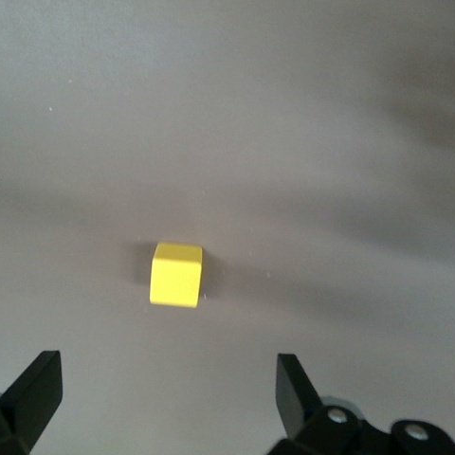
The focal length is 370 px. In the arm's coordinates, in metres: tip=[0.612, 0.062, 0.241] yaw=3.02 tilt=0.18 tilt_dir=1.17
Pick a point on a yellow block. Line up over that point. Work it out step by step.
Yellow block: pixel (176, 261)
Where the gripper would land: (195, 218)
Gap right in the image ≈ -0.017 m
Gap up in the image ≈ -0.031 m
Image right, in the arm's axes = (cos(yaw), sin(yaw)) = (cos(3.02), sin(3.02)) = (-0.993, 0.121)
Image up, in the arm's axes = (-sin(yaw), cos(yaw)) = (-0.121, -0.993)
Move = gap right · image right + gap up · image up = -0.017 · (-0.993, 0.121) + (-0.031) · (-0.121, -0.993) = (0.021, 0.029) m
Target = tip + move = (0.612, 0.062) + (0.021, 0.029) = (0.633, 0.091) m
Distance to move = √(0.021² + 0.029²) = 0.036 m
Lined up before the move (within 0.02 m)? 0.036 ≥ 0.02, so no
